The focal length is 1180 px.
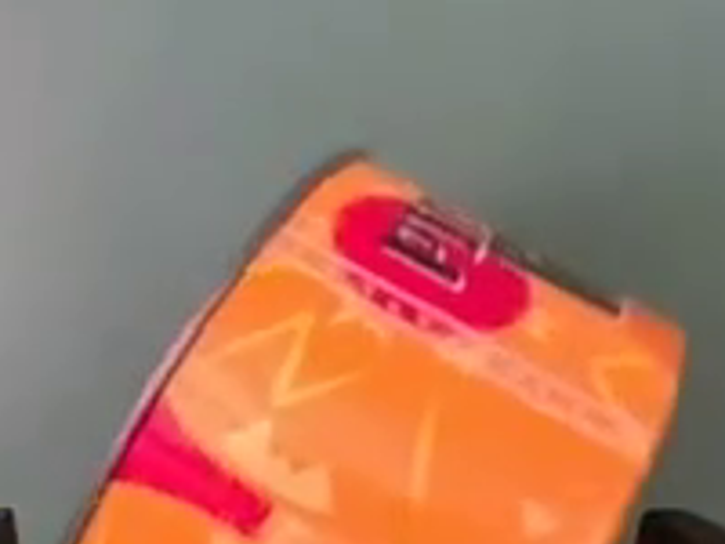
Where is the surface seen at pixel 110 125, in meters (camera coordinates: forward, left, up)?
(0.137, 0.030, 0.017)

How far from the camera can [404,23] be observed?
0.128 m

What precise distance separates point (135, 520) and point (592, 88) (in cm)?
7.0

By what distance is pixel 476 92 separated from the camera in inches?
4.98

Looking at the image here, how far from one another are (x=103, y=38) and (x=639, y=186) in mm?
62

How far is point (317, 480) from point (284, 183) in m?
0.061

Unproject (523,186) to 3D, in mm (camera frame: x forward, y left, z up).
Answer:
(126, -16, 9)

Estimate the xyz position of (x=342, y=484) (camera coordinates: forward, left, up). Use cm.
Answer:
(7.6, 0.1, -1.4)

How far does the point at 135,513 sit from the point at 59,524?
73mm

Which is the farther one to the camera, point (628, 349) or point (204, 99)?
point (204, 99)

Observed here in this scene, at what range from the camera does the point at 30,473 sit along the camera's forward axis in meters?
0.145

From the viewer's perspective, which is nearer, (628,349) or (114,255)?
(628,349)

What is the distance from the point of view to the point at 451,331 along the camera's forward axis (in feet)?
0.265

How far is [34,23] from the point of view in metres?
0.138

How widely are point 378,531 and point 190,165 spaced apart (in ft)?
0.228

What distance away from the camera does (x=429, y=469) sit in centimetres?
7.7

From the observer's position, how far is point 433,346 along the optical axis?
8.0 cm

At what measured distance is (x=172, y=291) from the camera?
13.8 centimetres

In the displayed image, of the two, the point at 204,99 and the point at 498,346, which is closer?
the point at 498,346

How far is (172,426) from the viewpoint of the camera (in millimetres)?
78

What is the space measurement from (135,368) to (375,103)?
0.042 m
